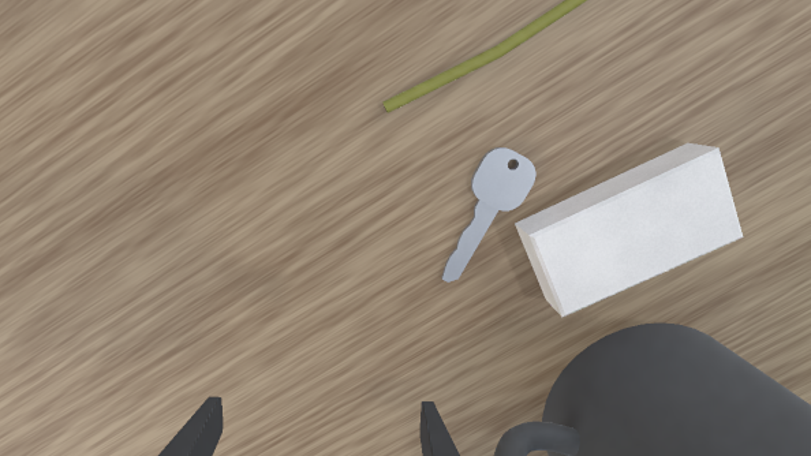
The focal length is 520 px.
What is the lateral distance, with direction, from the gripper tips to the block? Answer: 10.0 centimetres to the right.
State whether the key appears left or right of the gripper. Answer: Right.
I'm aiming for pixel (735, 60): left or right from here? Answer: Right.
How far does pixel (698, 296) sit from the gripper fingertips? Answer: 16.2 centimetres.
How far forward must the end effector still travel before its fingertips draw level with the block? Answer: 6.1 centimetres.
